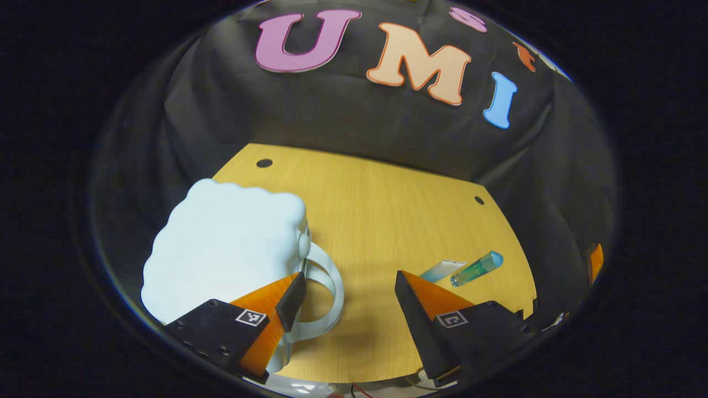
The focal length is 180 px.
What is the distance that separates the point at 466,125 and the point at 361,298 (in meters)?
0.688

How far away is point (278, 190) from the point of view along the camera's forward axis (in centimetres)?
44.4

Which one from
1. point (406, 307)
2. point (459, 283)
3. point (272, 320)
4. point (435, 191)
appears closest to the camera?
point (272, 320)

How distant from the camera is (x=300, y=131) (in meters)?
0.565

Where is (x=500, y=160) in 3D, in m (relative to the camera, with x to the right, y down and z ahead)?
(0.668, -0.219, 0.583)

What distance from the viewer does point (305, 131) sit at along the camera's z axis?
0.563 m

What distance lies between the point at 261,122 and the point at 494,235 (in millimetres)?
976

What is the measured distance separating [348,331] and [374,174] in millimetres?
516

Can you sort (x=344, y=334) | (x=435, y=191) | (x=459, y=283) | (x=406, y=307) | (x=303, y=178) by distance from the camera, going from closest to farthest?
(x=406, y=307) → (x=344, y=334) → (x=459, y=283) → (x=303, y=178) → (x=435, y=191)

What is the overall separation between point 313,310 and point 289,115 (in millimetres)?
625

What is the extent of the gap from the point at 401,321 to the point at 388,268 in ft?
0.445

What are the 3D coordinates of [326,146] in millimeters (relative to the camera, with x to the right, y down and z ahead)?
(-103, -233, 613)

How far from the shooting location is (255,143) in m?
0.603

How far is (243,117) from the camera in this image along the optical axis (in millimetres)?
495

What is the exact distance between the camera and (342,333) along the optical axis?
0.223 metres

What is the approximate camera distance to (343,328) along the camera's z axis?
233 millimetres

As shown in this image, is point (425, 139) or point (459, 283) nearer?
point (459, 283)

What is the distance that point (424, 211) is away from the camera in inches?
19.80

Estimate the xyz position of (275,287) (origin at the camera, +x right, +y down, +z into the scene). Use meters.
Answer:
(-0.059, 0.072, 0.109)

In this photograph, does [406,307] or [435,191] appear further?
[435,191]

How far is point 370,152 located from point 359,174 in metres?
0.127

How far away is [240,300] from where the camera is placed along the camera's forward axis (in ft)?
0.267

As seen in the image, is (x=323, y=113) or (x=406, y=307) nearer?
(x=406, y=307)
